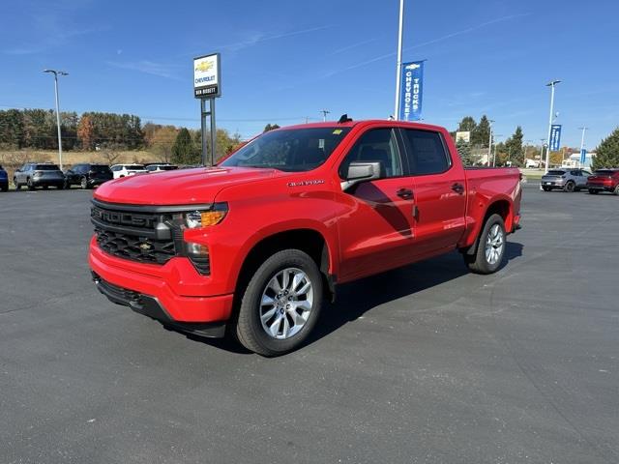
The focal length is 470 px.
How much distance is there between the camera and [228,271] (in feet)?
11.0

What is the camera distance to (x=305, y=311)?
158 inches

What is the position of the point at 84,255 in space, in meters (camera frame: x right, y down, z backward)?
(-3.74, 0.39, -7.75)

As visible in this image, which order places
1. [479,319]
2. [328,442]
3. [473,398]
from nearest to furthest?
[328,442]
[473,398]
[479,319]

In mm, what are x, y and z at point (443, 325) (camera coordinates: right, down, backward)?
(1318, 919, -4586)

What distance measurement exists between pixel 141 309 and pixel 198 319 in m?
0.54

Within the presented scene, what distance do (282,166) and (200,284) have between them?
156cm

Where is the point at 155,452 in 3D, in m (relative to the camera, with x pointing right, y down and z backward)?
(-0.86, 1.23, -2.60)

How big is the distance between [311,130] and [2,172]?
90.5 ft

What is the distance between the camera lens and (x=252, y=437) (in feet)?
9.00

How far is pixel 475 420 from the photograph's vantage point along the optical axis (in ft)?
9.58

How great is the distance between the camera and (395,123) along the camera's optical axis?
5027mm

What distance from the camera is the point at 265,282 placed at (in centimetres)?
363

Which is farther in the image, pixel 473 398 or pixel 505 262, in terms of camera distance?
pixel 505 262

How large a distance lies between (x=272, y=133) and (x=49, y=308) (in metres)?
3.08

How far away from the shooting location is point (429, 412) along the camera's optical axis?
3.01m

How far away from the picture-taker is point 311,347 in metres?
4.07

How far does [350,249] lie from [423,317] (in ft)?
3.99

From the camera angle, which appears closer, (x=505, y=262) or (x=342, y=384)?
(x=342, y=384)

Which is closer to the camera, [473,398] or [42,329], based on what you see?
[473,398]

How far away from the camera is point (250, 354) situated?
3.92 m

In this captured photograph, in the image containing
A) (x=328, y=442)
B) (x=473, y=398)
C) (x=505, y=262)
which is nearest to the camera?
(x=328, y=442)

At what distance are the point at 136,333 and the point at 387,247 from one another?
8.27 ft
